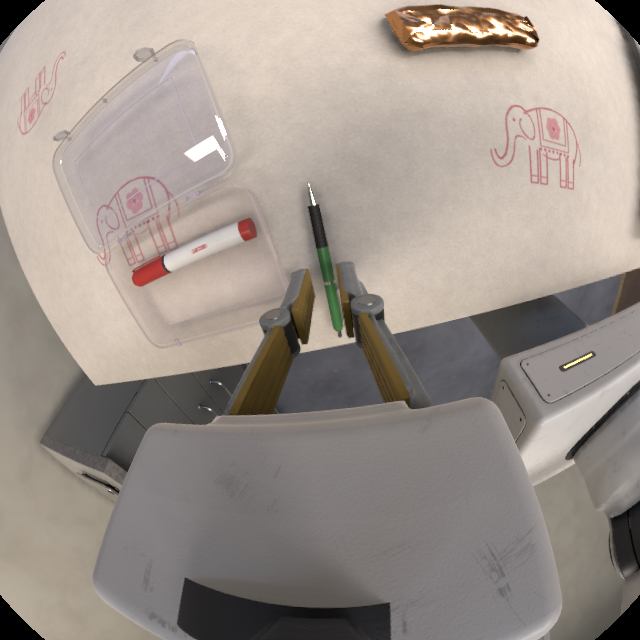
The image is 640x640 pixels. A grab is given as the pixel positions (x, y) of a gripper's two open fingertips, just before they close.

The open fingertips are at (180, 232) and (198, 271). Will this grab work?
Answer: Yes

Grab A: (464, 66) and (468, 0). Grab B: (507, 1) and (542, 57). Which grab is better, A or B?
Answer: A

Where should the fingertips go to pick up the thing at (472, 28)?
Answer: [[450, 3], [484, 60]]

